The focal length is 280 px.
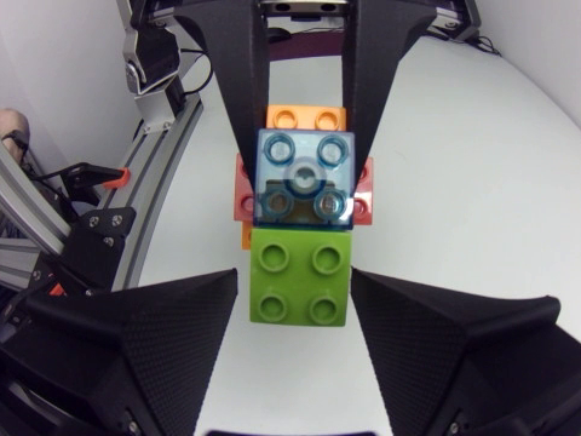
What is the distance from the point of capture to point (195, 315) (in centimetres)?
8.3

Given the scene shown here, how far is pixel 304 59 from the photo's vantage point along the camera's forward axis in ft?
1.871

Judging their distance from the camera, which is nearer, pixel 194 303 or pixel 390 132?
pixel 194 303

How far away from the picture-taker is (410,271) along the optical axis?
24.1 cm

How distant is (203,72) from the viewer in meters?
0.601

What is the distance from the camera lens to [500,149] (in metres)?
0.328

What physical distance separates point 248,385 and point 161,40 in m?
0.425

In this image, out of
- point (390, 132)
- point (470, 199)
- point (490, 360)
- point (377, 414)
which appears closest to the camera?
point (490, 360)

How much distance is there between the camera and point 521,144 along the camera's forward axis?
332 millimetres

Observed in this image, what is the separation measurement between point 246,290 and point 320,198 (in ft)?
0.622

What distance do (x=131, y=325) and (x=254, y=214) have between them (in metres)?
0.050

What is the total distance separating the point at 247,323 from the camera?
9.06 inches

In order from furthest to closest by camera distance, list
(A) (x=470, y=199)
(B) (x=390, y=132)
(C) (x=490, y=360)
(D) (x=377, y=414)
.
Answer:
(B) (x=390, y=132)
(A) (x=470, y=199)
(D) (x=377, y=414)
(C) (x=490, y=360)

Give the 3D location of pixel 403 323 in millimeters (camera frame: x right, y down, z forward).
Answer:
(34, 33, 75)

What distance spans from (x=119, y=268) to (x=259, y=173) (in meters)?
0.229

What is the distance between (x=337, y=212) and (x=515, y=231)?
0.297 metres

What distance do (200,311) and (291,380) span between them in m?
0.152

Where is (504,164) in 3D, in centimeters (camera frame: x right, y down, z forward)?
(31.3, -7.5, 31.0)

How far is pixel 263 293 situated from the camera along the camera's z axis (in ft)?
0.331

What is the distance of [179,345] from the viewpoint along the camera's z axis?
71 mm

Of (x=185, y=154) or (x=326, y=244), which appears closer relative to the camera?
(x=326, y=244)

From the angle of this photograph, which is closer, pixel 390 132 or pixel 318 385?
pixel 318 385

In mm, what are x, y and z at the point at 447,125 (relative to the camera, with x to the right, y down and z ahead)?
(251, -146, 372)
